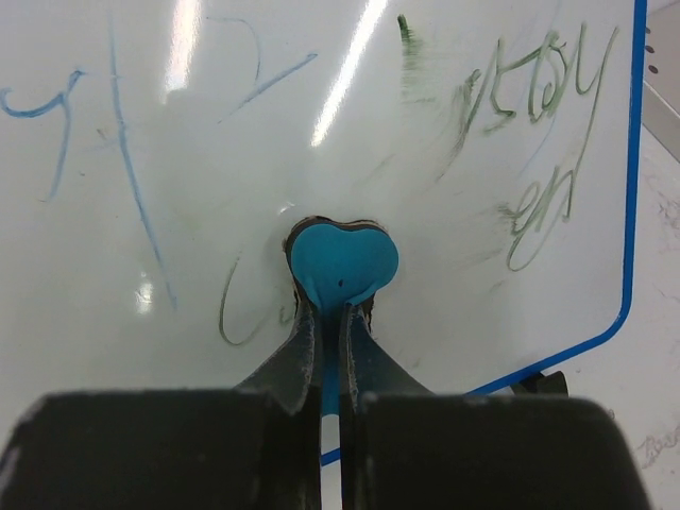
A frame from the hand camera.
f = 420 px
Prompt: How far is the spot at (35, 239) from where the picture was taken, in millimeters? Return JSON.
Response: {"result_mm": 131}

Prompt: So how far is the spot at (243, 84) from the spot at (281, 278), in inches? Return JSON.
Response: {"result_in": 2.6}

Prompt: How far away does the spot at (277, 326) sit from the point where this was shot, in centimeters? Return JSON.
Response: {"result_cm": 15.6}

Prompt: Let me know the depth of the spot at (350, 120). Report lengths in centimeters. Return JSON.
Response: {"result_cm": 14.3}

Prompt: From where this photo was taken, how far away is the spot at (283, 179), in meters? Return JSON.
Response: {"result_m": 0.144}

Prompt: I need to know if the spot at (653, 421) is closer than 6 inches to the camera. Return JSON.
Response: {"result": false}

